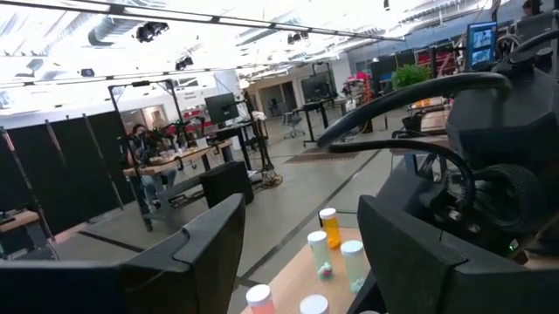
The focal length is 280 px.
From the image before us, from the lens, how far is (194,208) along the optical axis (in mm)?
3788

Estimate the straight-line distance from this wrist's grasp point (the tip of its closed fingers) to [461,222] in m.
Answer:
0.146

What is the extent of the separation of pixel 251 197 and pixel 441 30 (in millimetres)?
4302

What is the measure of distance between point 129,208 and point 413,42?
5.738 metres

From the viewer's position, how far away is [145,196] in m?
3.581

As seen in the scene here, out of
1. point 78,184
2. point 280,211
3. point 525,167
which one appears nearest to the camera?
point 525,167

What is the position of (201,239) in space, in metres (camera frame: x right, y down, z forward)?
(-0.019, 0.019, 0.068)

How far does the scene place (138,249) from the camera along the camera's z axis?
3.122 metres

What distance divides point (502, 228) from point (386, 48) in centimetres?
573.9

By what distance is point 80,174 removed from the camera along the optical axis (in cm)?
426.8

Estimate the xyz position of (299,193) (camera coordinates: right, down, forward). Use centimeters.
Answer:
(23.3, 44.3, 370.2)

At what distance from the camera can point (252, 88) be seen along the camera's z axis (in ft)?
18.809

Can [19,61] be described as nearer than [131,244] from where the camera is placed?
No

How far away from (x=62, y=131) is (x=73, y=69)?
117.4cm

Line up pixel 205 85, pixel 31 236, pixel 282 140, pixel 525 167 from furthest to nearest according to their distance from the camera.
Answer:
pixel 282 140
pixel 205 85
pixel 31 236
pixel 525 167

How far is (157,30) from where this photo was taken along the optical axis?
4370 mm

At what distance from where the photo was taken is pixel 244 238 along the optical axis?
2.814 m

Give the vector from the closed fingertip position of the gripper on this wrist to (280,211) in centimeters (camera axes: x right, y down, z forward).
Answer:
(-1.6, 58.3, 315.8)

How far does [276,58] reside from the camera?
213.94 inches

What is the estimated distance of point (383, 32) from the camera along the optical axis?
512.2 cm

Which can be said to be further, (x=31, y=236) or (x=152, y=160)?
(x=152, y=160)

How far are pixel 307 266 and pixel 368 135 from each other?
18.099 ft

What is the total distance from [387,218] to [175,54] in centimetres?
574.6

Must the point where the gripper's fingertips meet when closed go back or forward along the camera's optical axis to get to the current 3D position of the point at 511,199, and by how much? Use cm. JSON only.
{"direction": "forward", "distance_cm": 7.1}

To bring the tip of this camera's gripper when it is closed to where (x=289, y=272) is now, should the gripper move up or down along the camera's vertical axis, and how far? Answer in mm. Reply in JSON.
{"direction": "down", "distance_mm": 149}

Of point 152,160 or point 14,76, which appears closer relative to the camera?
point 152,160

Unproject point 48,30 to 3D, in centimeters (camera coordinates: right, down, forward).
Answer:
(-330.8, -183.9, 397.7)
